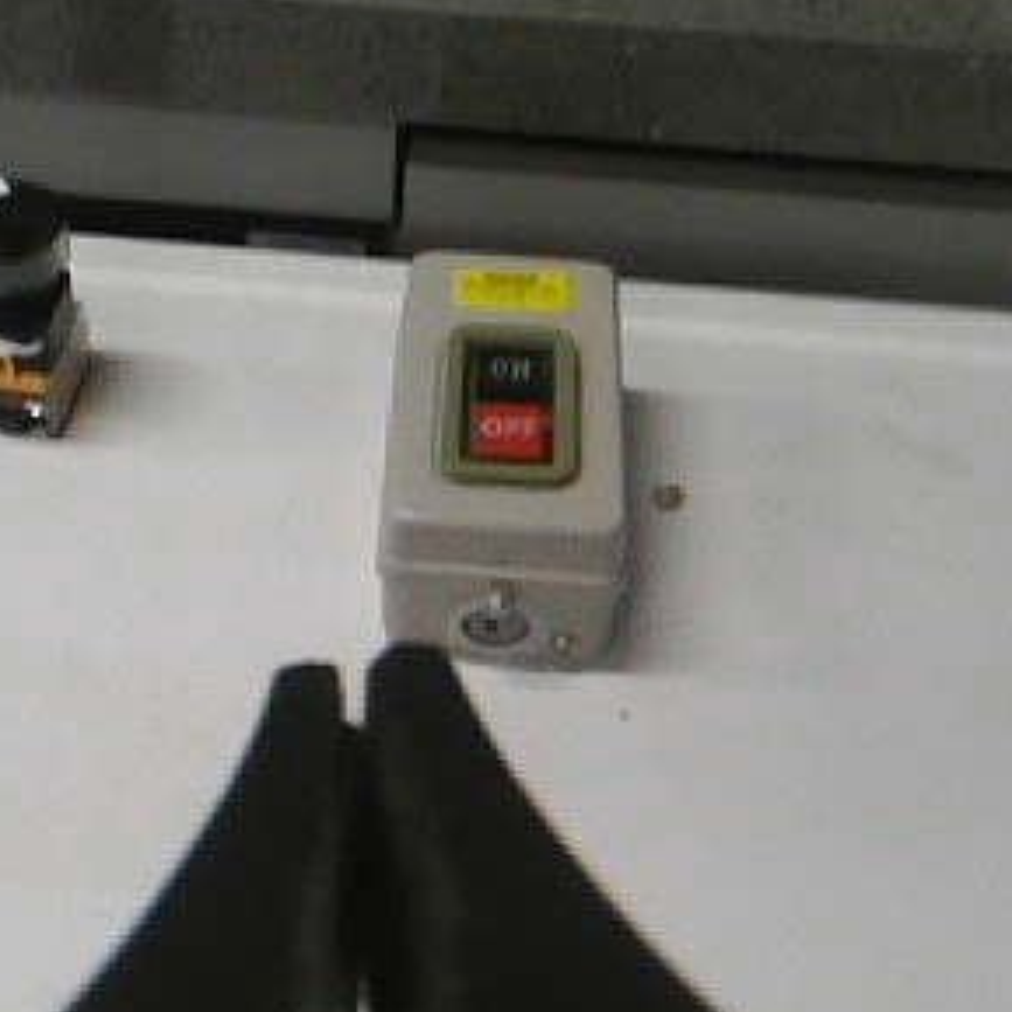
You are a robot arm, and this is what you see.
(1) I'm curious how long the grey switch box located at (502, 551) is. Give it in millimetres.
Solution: 107 mm
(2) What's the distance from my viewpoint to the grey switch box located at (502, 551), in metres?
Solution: 0.398 m
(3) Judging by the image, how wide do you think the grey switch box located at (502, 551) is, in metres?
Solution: 0.056 m
